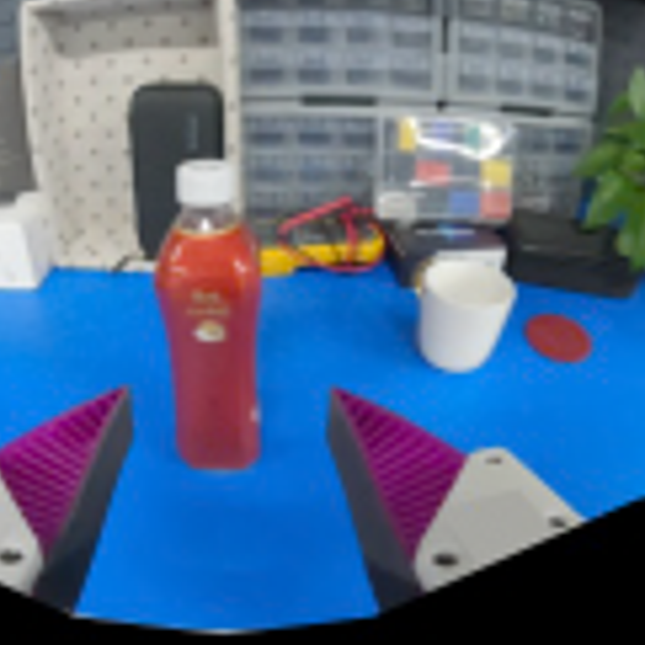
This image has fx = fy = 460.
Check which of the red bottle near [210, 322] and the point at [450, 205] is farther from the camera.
the point at [450, 205]
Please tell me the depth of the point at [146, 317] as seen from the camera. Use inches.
19.0 inches
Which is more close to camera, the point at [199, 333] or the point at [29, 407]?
the point at [199, 333]
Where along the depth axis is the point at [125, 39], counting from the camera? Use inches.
17.7 inches
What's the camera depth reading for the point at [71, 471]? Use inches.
3.9 inches
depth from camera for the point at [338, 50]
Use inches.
20.0 inches
